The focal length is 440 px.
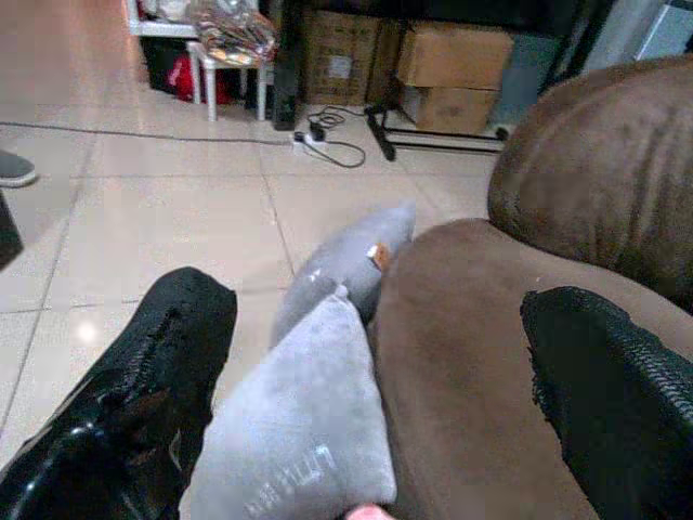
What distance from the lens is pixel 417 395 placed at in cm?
45.9

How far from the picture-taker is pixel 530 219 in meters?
0.683

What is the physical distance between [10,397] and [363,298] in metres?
0.676

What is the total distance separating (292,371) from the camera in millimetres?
507

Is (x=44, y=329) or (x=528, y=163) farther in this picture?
(x=44, y=329)

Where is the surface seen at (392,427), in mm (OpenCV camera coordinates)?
(46, 175, 455)

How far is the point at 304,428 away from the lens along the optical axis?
448mm

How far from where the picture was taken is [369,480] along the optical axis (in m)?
0.405

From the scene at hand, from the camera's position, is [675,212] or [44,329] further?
[44,329]

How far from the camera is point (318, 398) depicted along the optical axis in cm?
46.3

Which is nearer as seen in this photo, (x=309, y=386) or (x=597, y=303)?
(x=597, y=303)

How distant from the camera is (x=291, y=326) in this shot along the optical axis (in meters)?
0.730

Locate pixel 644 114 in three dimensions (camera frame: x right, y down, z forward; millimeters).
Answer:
(410, -199, 606)

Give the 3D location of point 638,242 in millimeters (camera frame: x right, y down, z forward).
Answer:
(437, -24, 661)

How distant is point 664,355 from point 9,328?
111.6 centimetres

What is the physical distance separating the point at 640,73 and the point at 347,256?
0.490 metres

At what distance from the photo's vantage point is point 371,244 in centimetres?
67.3

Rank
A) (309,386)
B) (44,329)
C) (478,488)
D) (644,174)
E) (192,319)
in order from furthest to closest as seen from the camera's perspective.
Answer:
(44,329) > (644,174) > (309,386) > (478,488) > (192,319)

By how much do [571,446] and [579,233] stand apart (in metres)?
0.675

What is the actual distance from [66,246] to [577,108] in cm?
114.7

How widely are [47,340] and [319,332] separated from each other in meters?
0.674

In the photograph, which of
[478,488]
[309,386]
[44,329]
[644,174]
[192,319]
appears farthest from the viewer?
[44,329]

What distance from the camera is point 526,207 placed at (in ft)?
2.224
